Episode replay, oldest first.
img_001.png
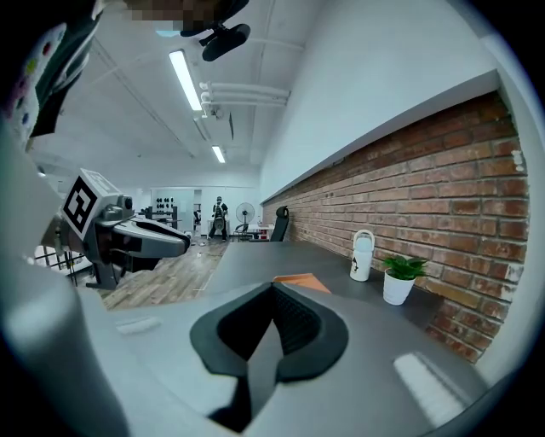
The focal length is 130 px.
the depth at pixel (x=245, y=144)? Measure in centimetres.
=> approx. 368 cm
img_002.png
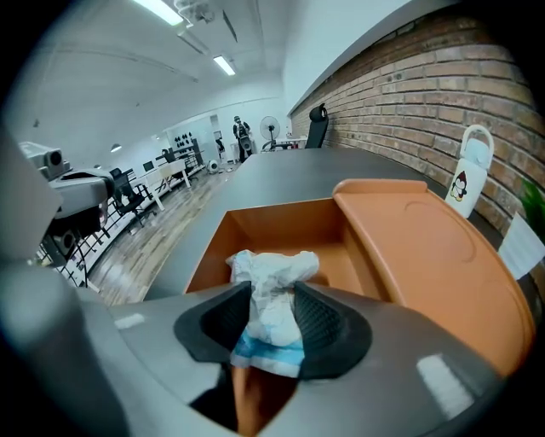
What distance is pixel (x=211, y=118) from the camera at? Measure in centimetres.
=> approx. 362 cm
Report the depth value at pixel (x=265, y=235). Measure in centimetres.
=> approx. 16 cm
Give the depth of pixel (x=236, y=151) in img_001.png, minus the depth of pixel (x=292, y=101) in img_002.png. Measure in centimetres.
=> 181 cm
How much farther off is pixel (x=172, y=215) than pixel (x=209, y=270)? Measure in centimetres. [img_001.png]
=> approx. 220 cm
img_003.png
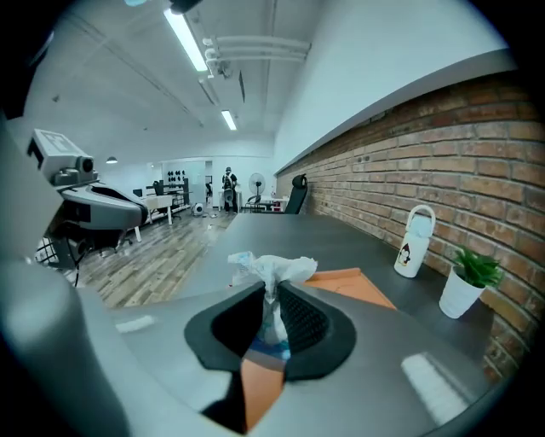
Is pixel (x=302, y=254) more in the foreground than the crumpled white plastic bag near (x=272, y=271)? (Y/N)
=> N
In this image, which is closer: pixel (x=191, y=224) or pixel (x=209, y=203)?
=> pixel (x=191, y=224)
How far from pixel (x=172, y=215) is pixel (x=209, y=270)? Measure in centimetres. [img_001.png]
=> approx. 372 cm
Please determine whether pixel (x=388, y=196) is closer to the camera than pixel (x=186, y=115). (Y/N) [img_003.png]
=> Y
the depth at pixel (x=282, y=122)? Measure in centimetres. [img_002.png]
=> approx. 353 cm
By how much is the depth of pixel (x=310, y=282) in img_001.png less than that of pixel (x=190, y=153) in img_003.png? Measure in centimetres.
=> 378 cm
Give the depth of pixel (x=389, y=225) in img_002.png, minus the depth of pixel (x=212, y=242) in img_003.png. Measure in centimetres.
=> -209 cm
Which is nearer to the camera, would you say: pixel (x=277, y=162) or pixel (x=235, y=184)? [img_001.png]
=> pixel (x=277, y=162)
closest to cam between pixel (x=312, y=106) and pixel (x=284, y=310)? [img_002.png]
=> pixel (x=284, y=310)
